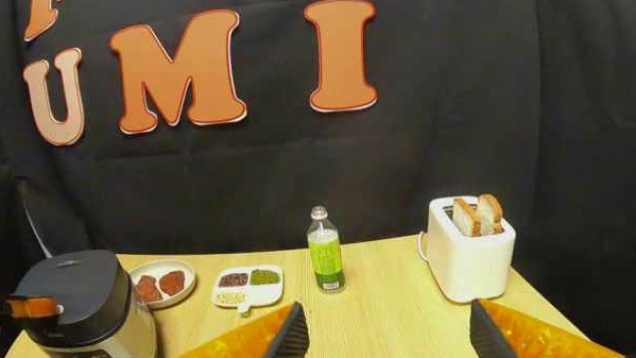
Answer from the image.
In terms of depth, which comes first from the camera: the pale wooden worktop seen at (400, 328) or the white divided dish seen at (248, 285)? The pale wooden worktop sits closer.
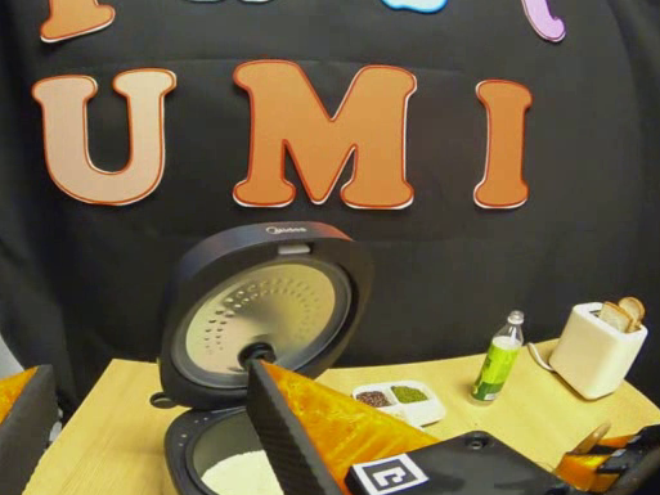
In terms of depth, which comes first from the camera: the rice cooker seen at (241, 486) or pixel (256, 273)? Pixel (256, 273) sits closer.
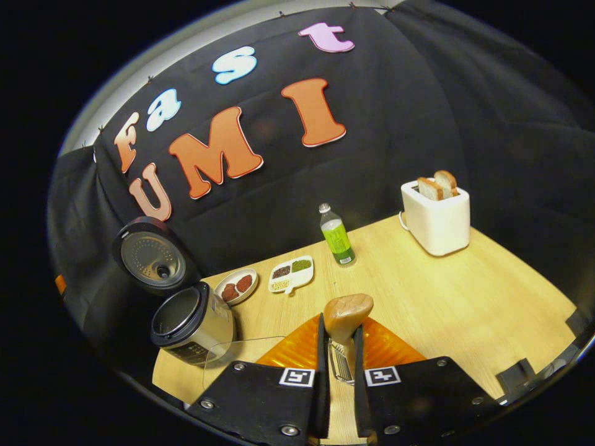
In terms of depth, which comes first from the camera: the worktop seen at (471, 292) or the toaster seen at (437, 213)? The worktop sits closer.
